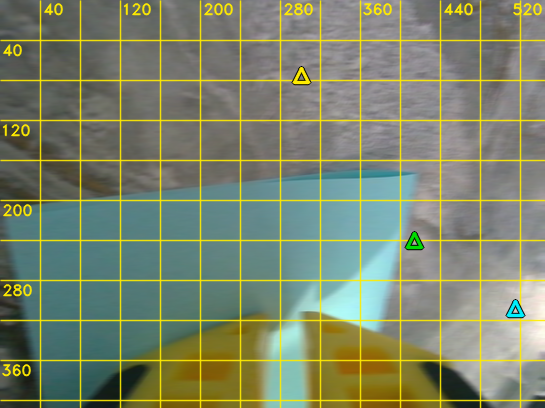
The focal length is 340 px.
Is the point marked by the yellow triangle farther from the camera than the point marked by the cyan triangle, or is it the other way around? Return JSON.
{"value": "point marked by the cyan triangle"}
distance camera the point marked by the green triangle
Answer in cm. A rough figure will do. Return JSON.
{"value_cm": 13}
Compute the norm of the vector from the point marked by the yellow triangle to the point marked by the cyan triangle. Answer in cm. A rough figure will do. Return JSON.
{"value_cm": 31}
